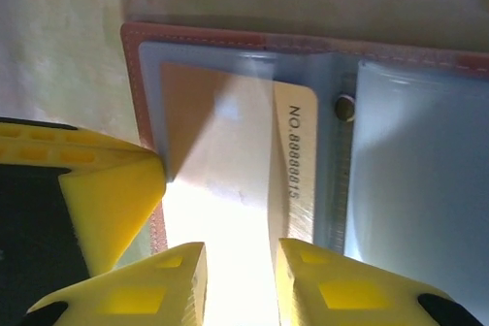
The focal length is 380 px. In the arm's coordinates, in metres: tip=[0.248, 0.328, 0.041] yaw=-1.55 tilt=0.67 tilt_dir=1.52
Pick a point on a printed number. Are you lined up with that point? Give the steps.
Printed number: pixel (296, 154)
Going straight down, the gripper lands at: (283, 217)
Offset right in the picture ≈ 0.003 m
Offset up in the picture ≈ 0.021 m
Picture right, in the arm's axes = (cos(yaw), sin(yaw)) = (cos(-1.55), sin(-1.55)) = (0.021, -1.000)
Picture up, in the arm's axes = (-sin(yaw), cos(yaw)) = (1.000, 0.021)
Move = offset right × picture right + offset up × picture up = 0.003 × (0.021, -1.000) + 0.021 × (1.000, 0.021) = (0.021, -0.003) m
Goal = tip + move = (0.248, 0.328) + (0.021, -0.003) = (0.269, 0.325) m
Distance to move = √(0.021² + (-0.003)²) = 0.021 m
Lined up (within 0.02 m)? 0.021 ≥ 0.02, so no
